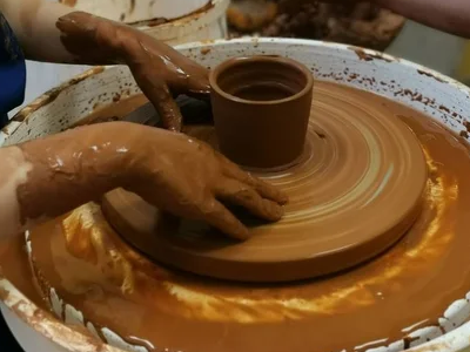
will need to grip the brown clay cup seen at [261, 110], how wide is it
Answer: 8.7 cm
Quick check: how far is the white bucket seen at [154, 0] from the potter's wheel seen at [287, 309]?
Answer: 82.4 cm
For my depth test, please say which of the white bucket seen at [154, 0] and the brown clay cup seen at [261, 110] is the farther object.
Answer: the white bucket
I'd like the distance from the camera to the potter's wheel seen at [287, 309].
Answer: 85.4 cm
